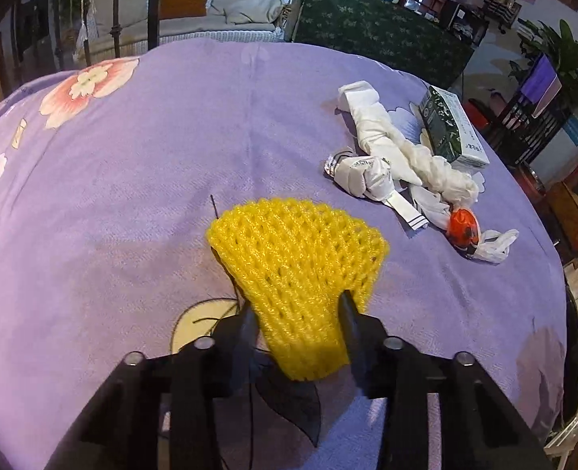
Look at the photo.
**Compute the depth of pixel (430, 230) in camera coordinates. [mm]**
Approx. 180 millimeters.

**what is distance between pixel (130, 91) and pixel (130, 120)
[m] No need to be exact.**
Approx. 0.05 meters.

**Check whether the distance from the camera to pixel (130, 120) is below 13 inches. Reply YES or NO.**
YES.

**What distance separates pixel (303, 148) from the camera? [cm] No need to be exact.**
Approx. 19 centimeters.

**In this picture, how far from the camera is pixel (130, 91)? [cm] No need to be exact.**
Approx. 18 centimeters.

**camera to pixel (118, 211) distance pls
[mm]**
Approx. 128 millimeters.

